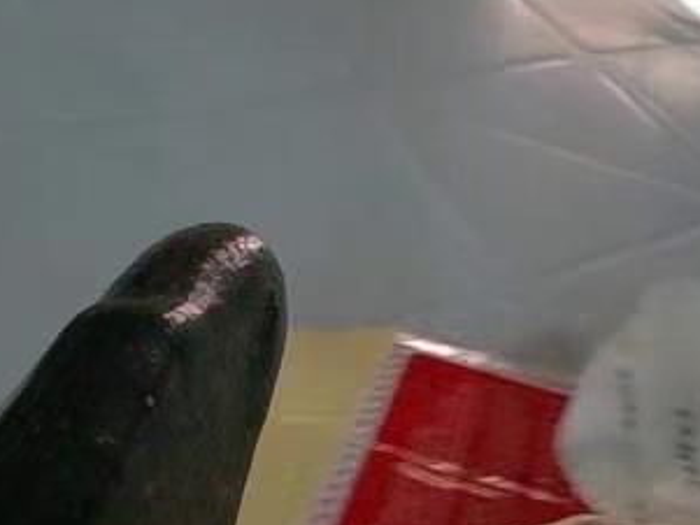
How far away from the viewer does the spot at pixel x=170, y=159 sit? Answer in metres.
0.29
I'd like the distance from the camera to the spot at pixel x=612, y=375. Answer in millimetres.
227
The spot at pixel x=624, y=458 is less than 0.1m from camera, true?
No
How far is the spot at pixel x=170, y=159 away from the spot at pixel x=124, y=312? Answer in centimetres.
21
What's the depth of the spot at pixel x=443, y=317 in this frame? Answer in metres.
0.25
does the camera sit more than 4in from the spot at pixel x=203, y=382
No
